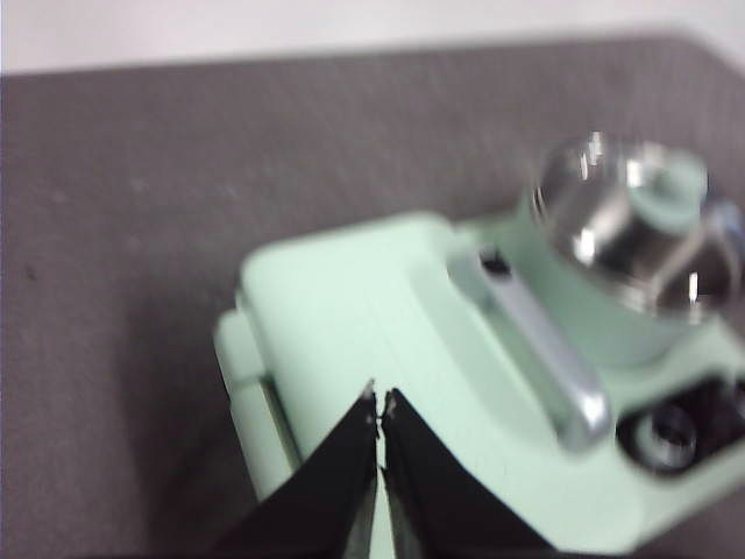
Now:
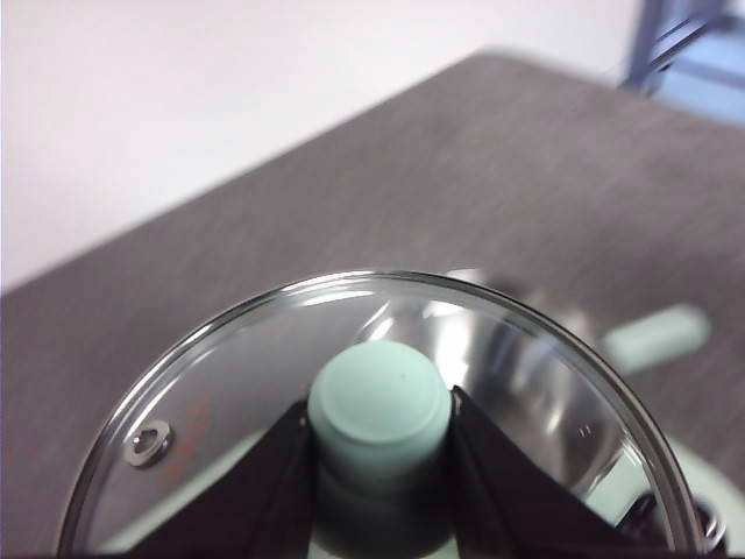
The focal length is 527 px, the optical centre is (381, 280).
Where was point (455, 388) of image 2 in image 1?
moved
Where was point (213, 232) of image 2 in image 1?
[386, 74]
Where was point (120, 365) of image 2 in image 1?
[294, 144]
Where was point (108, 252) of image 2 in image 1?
[295, 57]
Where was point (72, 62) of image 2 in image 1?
out of view
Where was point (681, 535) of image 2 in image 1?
moved
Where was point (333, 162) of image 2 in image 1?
[503, 56]
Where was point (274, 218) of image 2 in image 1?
[441, 82]
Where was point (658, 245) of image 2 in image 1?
out of view
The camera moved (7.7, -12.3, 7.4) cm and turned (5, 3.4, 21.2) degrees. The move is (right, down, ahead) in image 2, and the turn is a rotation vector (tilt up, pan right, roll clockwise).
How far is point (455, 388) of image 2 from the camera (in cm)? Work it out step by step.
Same point in image 1: it moved, so can't triangulate
Estimated depth ≈ 12.0 cm
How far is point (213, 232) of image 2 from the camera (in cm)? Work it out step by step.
Same point in image 1: (386, 74)
Lens distortion: small
With the camera's turn undone = (386, 74) rotated by (-5, -3.4, -21.2) degrees = (291, 141)
Shift in y = 141 - 232 = -91 px
Pixels from centre = 141 - 280 = -139 px
Depth = (focal length * move down - pixels from centre * move ahead) / shift = (527 * (-12.3) - (-139) * 7.4) / (-91) = (-6482.1 - (-1028.6)) / (-91) = -5453.5 / (-91) = 59.9 cm
